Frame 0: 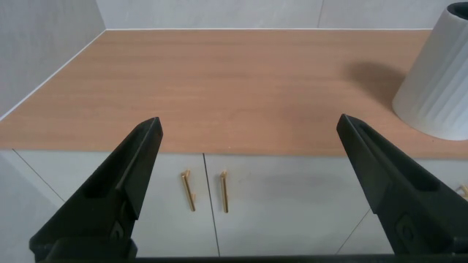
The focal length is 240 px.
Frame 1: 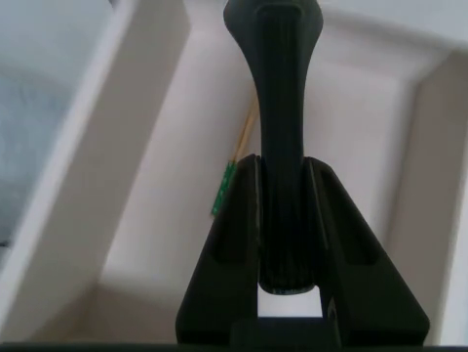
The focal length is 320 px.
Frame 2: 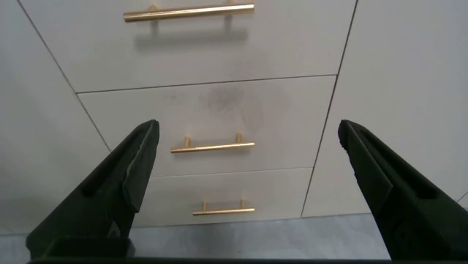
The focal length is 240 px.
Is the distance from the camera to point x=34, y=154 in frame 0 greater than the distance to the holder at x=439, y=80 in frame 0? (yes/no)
yes
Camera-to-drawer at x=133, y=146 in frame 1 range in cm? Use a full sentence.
The distance from the camera to the drawer at x=133, y=146 in frame 1 comes out to 38.9 cm.
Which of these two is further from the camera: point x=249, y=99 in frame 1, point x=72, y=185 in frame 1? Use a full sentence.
From the camera's viewpoint, the farther of point x=249, y=99 in frame 1 and point x=72, y=185 in frame 1 is point x=249, y=99 in frame 1.
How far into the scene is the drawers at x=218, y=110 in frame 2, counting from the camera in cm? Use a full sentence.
Along the camera's viewing axis, the drawers at x=218, y=110 in frame 2 is 38.9 cm out.
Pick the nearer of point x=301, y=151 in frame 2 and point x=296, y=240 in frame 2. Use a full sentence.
Checking point x=301, y=151 in frame 2 against point x=296, y=240 in frame 2, the one with less depth is point x=301, y=151 in frame 2.
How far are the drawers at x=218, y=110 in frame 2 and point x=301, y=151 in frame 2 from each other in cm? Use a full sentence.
The drawers at x=218, y=110 in frame 2 and point x=301, y=151 in frame 2 sit about 19.8 cm from each other.
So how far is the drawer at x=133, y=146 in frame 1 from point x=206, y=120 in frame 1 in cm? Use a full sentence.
A string stretched from the drawer at x=133, y=146 in frame 1 to point x=206, y=120 in frame 1 would measure 10.1 cm.
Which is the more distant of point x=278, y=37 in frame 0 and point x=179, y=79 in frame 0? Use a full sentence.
Of point x=278, y=37 in frame 0 and point x=179, y=79 in frame 0, the one farther from the camera is point x=278, y=37 in frame 0.
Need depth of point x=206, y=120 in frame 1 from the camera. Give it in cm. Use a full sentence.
From the lens, point x=206, y=120 in frame 1 is about 43.2 cm away.
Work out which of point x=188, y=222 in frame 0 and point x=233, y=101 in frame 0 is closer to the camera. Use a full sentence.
Comparing how far point x=188, y=222 in frame 0 and point x=233, y=101 in frame 0 are from the camera, the nearer is point x=233, y=101 in frame 0.
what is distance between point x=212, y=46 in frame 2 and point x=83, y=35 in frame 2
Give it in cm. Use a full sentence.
The actual distance between point x=212, y=46 in frame 2 and point x=83, y=35 in frame 2 is close to 15.7 cm.
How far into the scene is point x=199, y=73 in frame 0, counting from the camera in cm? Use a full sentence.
Relative to the camera, point x=199, y=73 in frame 0 sits at a depth of 63.5 cm.
